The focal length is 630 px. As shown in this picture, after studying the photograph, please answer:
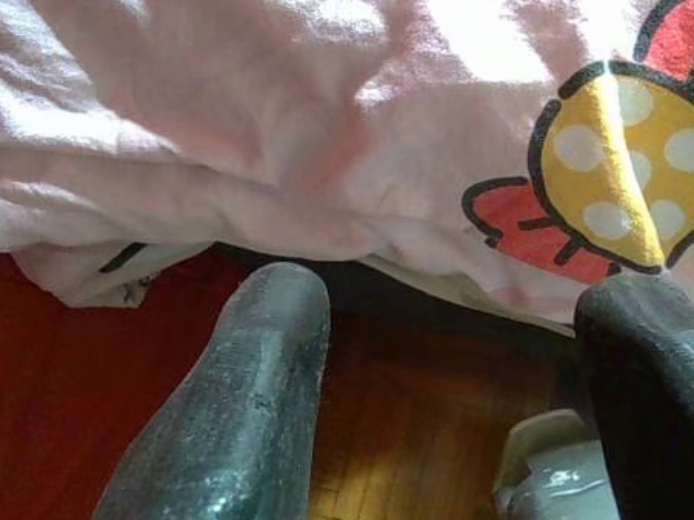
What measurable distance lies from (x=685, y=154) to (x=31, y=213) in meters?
0.24

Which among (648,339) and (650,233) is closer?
(648,339)

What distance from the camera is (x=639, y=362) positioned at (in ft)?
0.24

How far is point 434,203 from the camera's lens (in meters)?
0.22

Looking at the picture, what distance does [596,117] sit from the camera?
0.18 m

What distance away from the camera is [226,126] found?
0.23 meters

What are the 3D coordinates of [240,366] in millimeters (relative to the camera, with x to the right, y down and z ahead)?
(-11, 12, 68)

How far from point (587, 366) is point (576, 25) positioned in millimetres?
121

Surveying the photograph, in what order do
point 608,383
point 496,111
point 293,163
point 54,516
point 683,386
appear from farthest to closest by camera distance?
point 54,516
point 293,163
point 496,111
point 608,383
point 683,386

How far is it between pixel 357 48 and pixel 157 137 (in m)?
0.09

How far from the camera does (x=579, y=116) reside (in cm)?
18.3

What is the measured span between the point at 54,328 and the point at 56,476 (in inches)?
3.91

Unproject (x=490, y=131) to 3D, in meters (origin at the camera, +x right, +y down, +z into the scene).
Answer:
(0.045, -0.040, 0.193)

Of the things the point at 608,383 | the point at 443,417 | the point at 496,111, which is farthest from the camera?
the point at 443,417

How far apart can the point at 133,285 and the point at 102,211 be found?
0.15m

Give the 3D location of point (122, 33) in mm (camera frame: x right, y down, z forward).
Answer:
(-77, -79, 224)

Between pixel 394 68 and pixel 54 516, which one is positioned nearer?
pixel 394 68

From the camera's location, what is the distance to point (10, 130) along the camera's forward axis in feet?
0.80

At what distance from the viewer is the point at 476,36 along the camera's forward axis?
0.599 feet

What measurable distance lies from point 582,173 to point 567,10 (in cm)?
4.9

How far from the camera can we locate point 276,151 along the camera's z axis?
0.749 feet

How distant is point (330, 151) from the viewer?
219 mm

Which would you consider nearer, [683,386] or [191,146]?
[683,386]
